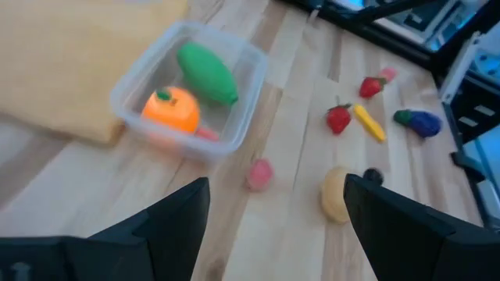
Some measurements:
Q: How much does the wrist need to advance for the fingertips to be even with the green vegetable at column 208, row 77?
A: About 20cm, forward only.
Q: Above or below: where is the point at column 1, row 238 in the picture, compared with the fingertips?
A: The point at column 1, row 238 appears below the fingertips in the picture.
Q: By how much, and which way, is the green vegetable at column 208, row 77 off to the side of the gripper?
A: 6cm to the left to line up with the green vegetable at column 208, row 77.
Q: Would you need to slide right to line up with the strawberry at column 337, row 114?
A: Yes.
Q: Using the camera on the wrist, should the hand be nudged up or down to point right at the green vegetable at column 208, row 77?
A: It's up.
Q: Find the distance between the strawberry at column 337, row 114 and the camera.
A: 34cm from the camera.
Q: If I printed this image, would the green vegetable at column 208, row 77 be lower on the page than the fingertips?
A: No.
